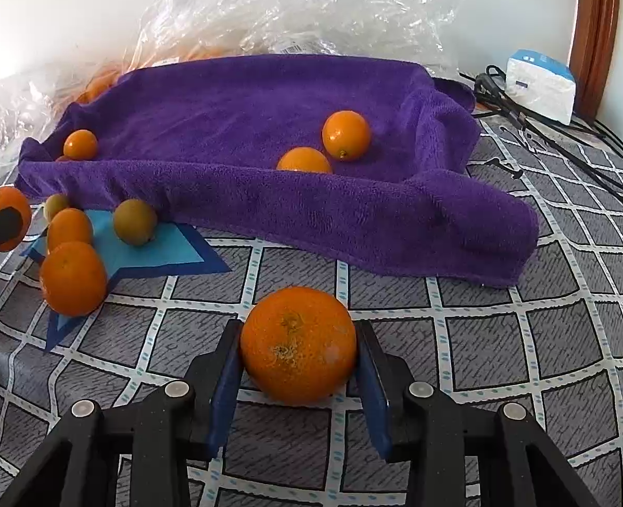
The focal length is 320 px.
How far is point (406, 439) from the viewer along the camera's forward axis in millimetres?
63

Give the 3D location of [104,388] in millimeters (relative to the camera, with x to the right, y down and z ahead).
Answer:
(-90, 60, 110)

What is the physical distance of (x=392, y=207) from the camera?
13.3cm

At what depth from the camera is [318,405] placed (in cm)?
11.0

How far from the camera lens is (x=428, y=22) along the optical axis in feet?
0.948

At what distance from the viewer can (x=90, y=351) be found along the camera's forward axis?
0.122 m

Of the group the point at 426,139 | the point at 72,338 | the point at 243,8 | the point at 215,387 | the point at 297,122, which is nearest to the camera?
the point at 215,387

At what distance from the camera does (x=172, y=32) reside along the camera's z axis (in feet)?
1.094

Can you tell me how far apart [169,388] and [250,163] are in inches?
6.47

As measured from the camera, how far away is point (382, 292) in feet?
0.464

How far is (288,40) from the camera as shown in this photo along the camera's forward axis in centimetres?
30.1

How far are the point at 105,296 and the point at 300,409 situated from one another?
0.385 feet

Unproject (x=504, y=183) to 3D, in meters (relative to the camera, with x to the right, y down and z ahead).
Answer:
(0.128, -0.045, 0.180)

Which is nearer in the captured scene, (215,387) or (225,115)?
(215,387)

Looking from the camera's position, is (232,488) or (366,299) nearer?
(232,488)

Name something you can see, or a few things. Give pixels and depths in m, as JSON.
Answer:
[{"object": "checked cloth", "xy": [475, 361], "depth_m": 0.115}, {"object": "white box", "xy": [540, 85], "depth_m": 0.254}]

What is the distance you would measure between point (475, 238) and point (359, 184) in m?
0.057

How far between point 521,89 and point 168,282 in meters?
0.394
